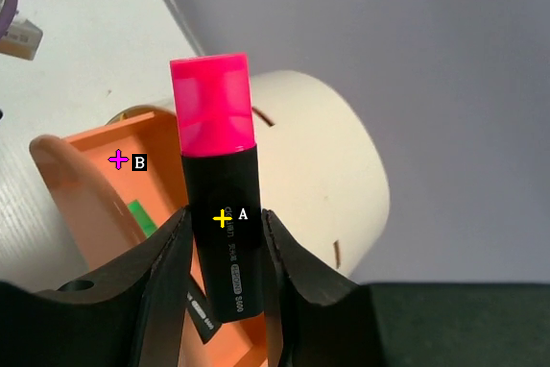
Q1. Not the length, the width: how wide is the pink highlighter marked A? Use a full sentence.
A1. The breadth of the pink highlighter marked A is about 0.026 m.

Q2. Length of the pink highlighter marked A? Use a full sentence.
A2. The estimate for the length of the pink highlighter marked A is 0.099 m.

